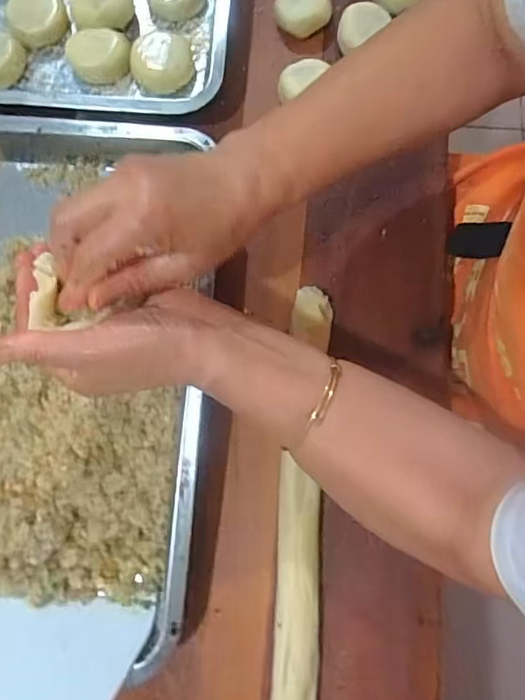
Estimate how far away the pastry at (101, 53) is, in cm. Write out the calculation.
Edge pixels: (64, 55), (130, 55)
Physical span ≈ 6.0 cm
Span in the image = 130 − 64 = 66 px
Focal length ≈ 540 px
Depth = focal length × physical span ÷ span in the image = 540 × 6.0 ÷ 66 = 49.1 cm
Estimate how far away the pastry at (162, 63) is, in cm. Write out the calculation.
Edge pixels: (162, 31), (162, 96)
Physical span ≈ 6.0 cm
Span in the image = 96 − 31 = 65 px
Depth = focal length × physical span ÷ span in the image = 540 × 6.0 ÷ 65 = 49.8 cm
